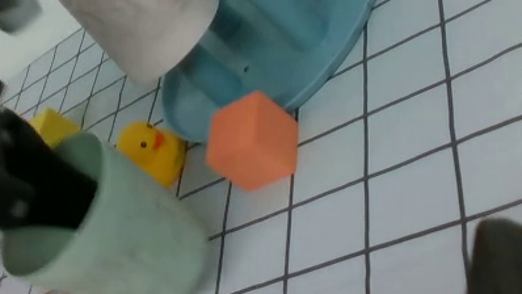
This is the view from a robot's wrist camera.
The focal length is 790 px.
The width across the orange cube near (253,142) works out to 5.2 cm.
The depth of the orange cube near (253,142) is 40.4 cm.
In this image, the depth of the duck near (154,148) is roughly 48.8 cm.
